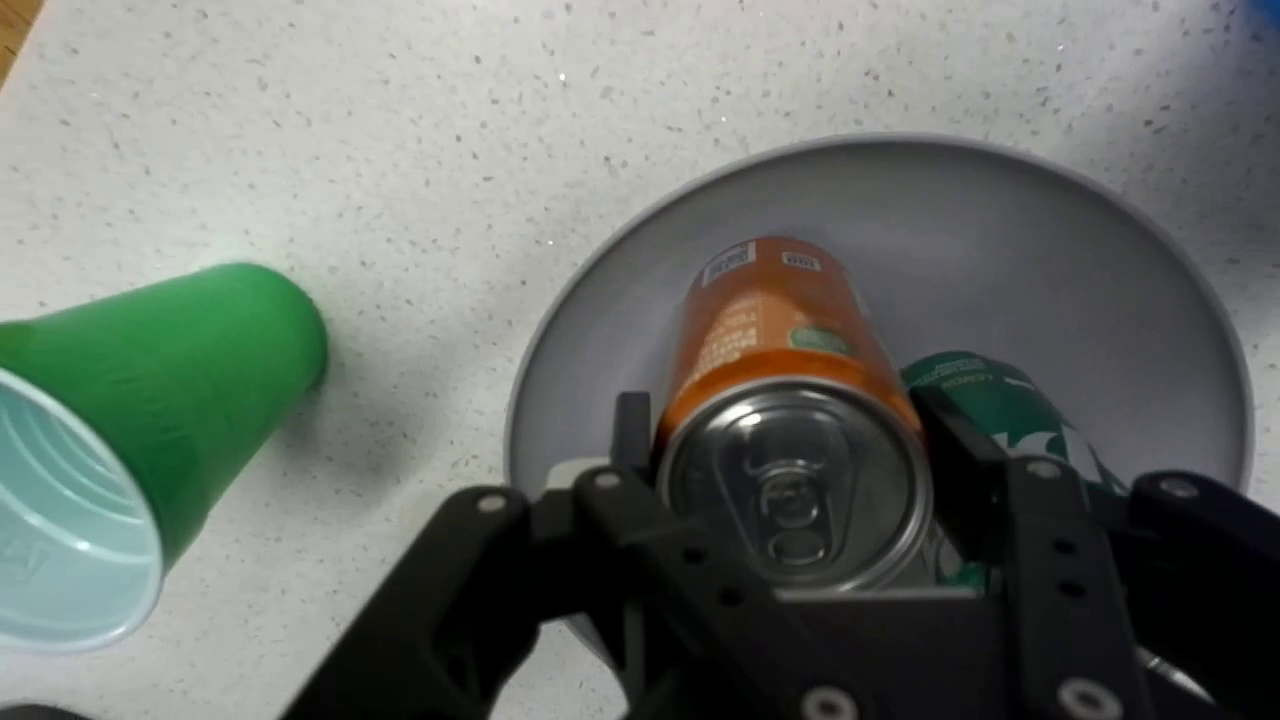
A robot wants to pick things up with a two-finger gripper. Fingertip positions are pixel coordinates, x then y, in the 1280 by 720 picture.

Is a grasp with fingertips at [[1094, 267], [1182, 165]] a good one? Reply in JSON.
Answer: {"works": true}

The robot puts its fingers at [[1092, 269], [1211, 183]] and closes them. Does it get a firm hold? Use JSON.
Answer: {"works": true}

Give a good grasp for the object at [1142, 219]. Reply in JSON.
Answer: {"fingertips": [[1151, 298], [1230, 246]]}

